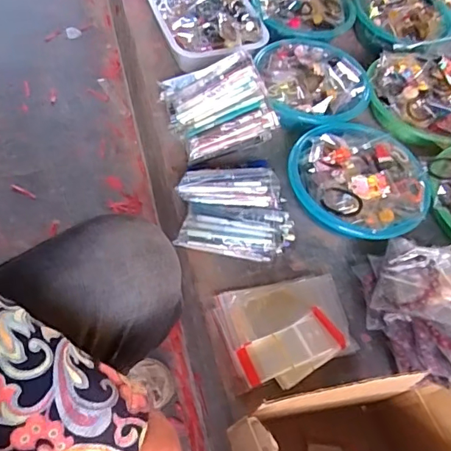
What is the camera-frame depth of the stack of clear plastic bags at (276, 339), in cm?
68.0
